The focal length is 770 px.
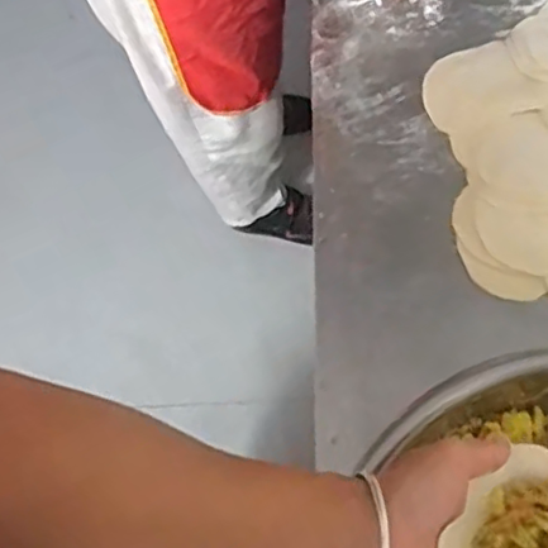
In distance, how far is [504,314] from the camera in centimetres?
70.7

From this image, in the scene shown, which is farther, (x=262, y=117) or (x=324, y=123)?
(x=262, y=117)

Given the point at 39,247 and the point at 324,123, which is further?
the point at 39,247

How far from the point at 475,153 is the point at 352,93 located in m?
0.15

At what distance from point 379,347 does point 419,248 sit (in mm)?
105

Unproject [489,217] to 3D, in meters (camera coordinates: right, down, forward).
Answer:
(0.210, -0.056, 0.730)

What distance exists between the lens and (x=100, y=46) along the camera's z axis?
6.182ft

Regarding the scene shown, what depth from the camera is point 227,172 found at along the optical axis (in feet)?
4.15

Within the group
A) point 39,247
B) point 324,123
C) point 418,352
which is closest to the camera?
point 418,352

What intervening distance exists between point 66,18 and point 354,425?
5.086 ft

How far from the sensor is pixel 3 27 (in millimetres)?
1959

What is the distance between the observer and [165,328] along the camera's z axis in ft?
5.98

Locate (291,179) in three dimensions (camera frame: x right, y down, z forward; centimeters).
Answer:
(3.8, -18.7, 151.2)

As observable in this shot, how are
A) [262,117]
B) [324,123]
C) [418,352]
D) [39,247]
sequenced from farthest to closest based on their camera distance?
1. [39,247]
2. [262,117]
3. [324,123]
4. [418,352]

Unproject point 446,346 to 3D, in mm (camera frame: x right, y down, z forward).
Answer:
(159, 66, 702)

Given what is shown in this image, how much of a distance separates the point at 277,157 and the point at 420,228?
623 millimetres

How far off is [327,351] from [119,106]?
1339mm

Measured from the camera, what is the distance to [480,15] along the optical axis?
847 millimetres

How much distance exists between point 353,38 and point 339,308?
315mm

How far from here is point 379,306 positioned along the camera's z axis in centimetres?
72.4

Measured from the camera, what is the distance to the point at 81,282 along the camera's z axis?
6.331ft

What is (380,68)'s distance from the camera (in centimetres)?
81.9

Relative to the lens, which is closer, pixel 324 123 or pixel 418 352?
pixel 418 352
